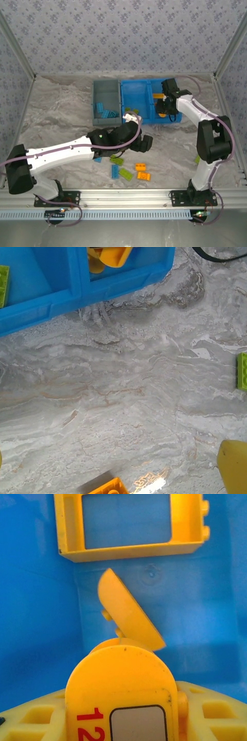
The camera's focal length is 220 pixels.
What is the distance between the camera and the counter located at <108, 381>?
Roughly 30 cm
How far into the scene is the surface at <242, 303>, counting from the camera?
Roughly 44 cm
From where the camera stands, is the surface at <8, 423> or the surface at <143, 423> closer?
The surface at <8, 423>
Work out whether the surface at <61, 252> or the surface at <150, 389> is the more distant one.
The surface at <150, 389>
